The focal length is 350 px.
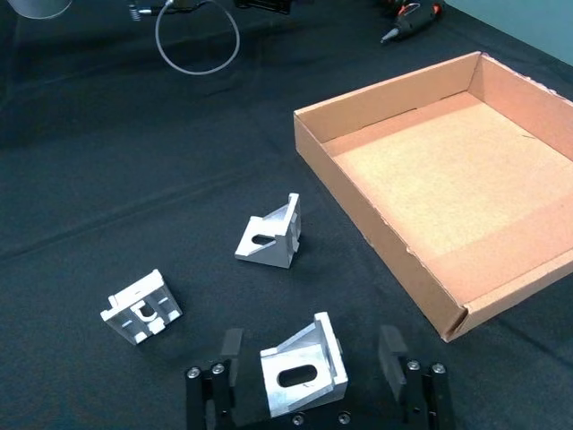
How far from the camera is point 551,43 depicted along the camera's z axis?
565 mm

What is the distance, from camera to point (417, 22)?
0.441 metres

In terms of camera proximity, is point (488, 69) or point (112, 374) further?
point (488, 69)

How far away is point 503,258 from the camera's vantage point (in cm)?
23.6

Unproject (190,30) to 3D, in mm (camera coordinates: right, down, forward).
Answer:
(-133, -259, 488)

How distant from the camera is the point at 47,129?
360 mm

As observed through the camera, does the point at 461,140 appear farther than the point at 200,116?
No

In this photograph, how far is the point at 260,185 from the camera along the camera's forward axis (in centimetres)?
29.3

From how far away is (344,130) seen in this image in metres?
0.323

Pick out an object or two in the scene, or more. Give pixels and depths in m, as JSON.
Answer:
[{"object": "box", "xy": [448, 170], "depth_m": 0.292}]

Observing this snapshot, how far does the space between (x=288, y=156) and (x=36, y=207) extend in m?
0.216

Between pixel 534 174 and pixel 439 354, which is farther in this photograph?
pixel 534 174

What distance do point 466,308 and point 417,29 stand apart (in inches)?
15.76

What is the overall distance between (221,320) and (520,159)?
27.6 centimetres

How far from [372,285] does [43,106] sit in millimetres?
398

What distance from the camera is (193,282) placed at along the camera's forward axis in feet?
0.780

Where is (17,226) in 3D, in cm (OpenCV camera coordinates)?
(-21.3, 0.8, 27.8)

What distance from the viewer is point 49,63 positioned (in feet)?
1.472
